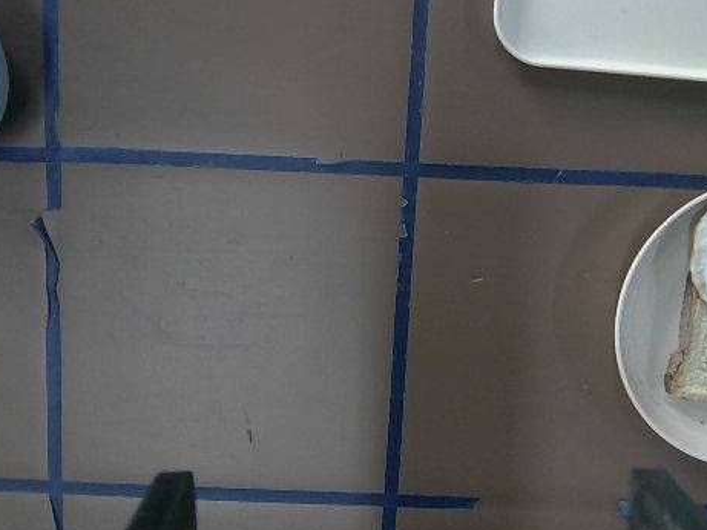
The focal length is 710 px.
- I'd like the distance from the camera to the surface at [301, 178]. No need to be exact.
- Around 481 millimeters.
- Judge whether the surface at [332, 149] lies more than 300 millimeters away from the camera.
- yep
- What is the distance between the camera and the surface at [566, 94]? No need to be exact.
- The surface at [566, 94] sits about 473 millimeters away.
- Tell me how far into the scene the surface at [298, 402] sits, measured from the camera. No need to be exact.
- The surface at [298, 402] sits about 509 millimeters away.
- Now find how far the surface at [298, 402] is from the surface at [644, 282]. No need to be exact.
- approx 255 millimeters
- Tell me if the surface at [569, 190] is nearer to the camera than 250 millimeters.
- nope
